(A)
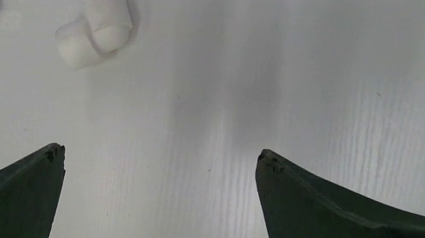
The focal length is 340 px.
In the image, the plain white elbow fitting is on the left.
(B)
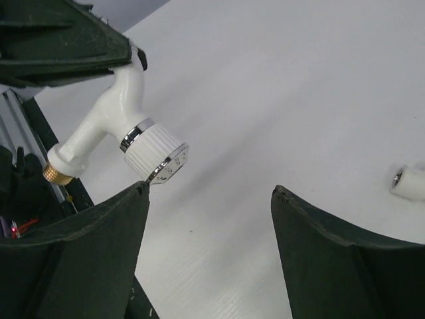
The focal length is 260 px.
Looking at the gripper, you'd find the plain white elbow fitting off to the right in this shot.
